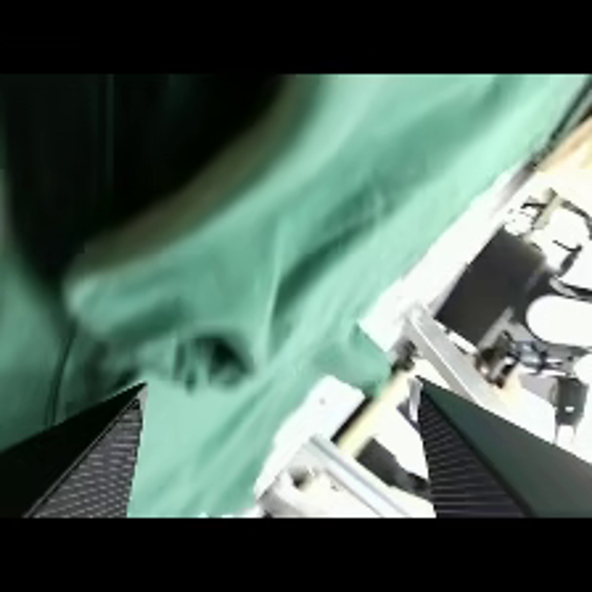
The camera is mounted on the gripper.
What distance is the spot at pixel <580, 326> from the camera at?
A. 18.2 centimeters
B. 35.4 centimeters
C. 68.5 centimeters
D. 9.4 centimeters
C. 68.5 centimeters
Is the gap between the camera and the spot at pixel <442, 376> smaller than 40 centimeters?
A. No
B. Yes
A. No
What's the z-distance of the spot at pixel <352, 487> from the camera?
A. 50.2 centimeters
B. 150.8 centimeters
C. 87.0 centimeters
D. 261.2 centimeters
A. 50.2 centimeters
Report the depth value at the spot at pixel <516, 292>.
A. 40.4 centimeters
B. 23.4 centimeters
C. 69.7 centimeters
C. 69.7 centimeters
